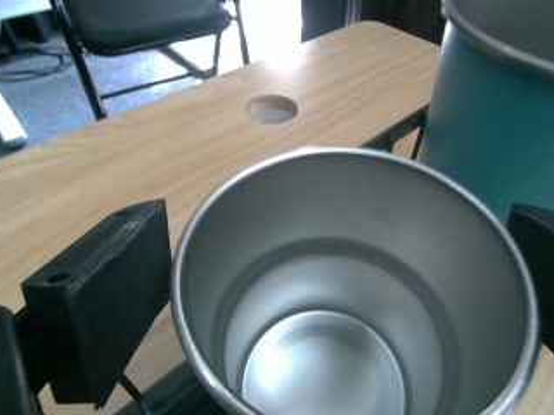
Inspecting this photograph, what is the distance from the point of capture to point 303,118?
13.60 inches

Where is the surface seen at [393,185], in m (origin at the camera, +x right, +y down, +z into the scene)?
(0.030, -0.006, 0.095)

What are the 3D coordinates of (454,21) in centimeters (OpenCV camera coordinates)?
(5.2, -5.4, 10.6)

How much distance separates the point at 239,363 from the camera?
112 mm

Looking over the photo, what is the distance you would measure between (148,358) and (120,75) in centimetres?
162.3

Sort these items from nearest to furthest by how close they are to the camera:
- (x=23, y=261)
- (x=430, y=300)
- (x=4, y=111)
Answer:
(x=430, y=300), (x=23, y=261), (x=4, y=111)

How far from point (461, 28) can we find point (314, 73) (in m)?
0.315

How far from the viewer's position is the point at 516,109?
0.099m

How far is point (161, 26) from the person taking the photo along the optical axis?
89.1cm

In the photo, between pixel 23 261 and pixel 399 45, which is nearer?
pixel 23 261

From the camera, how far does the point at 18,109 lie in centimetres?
143.2

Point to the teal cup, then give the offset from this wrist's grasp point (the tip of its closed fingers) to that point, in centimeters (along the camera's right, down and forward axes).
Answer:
[539,130], offset (5.5, -2.9, -1.5)

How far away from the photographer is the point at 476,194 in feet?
0.411

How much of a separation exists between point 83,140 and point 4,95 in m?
1.501

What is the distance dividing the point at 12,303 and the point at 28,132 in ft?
4.457

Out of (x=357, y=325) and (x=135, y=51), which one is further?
(x=135, y=51)

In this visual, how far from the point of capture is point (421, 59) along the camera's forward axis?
1.396ft

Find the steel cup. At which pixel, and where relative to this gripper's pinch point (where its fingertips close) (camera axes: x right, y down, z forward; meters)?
(348, 286), offset (0.007, 0.018, 0.006)

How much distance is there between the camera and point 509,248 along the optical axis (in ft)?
0.252
